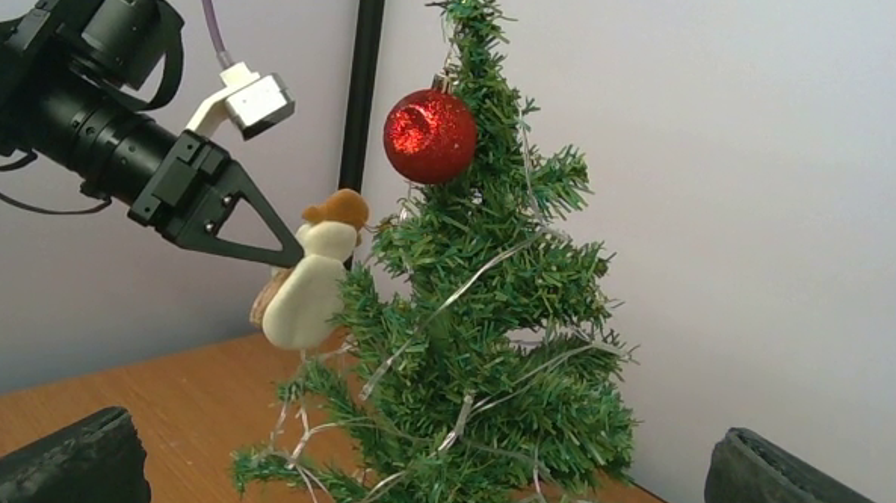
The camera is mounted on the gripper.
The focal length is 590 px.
tool tip to the snowman ornament, distance please -> Approximately 325 millimeters.
From the tips of the fingers, how far is it to the red bauble? -> Approximately 213 millimeters.
